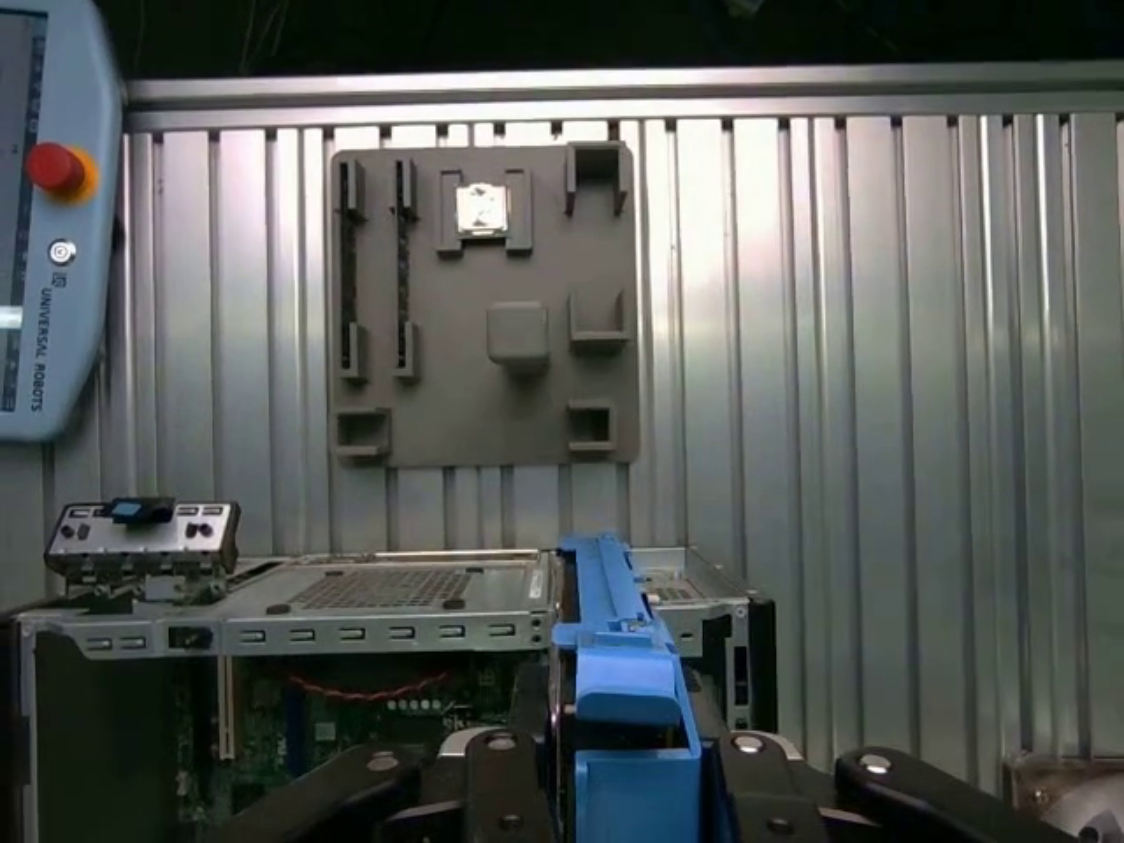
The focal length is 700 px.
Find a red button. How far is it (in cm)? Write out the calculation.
Position in the image: (57, 171)
Endpoints: (45, 190), (66, 148)
Apparent span = √((66 − 45)² + (190 − 148)²) = 47 px
True span ≈ 3.0 cm
Depth = focal length × true span / apparent span = 700 × 3.0 / 47 = 44.7 cm
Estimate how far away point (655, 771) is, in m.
0.114
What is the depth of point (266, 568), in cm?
43.1
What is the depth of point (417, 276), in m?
0.471
